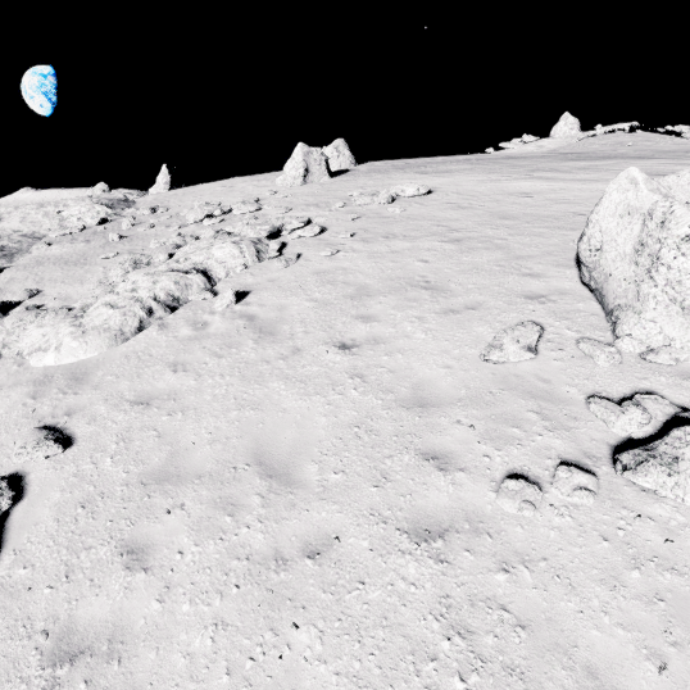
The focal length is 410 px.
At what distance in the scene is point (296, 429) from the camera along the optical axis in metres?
6.63

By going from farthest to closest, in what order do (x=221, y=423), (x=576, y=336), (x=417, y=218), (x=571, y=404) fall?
(x=417, y=218) → (x=576, y=336) → (x=221, y=423) → (x=571, y=404)

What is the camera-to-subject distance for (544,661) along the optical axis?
3778mm

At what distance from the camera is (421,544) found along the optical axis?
4.79 m

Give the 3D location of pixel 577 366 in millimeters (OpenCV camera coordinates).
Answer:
(3891, 356, 6974)

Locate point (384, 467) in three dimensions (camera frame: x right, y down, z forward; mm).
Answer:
(545, 1725, 5772)

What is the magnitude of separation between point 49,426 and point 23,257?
15379mm

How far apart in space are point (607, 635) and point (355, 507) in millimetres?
2792

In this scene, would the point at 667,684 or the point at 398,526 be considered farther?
the point at 398,526

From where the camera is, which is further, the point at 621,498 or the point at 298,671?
the point at 621,498

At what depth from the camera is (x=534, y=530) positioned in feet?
15.6

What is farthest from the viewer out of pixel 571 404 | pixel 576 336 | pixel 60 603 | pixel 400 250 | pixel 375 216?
pixel 375 216

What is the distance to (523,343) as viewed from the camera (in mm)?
7201

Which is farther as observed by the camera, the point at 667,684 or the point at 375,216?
the point at 375,216

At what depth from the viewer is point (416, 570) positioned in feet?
15.0

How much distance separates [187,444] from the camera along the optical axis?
6680 mm

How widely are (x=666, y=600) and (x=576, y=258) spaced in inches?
325

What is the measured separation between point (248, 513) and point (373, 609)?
80.3 inches

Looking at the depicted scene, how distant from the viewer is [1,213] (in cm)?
2385

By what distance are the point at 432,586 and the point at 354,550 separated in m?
0.95

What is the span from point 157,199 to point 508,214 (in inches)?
1014

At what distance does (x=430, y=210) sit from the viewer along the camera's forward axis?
52.2 feet

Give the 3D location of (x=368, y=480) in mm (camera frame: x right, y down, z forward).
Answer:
(321, 1860, 5628)
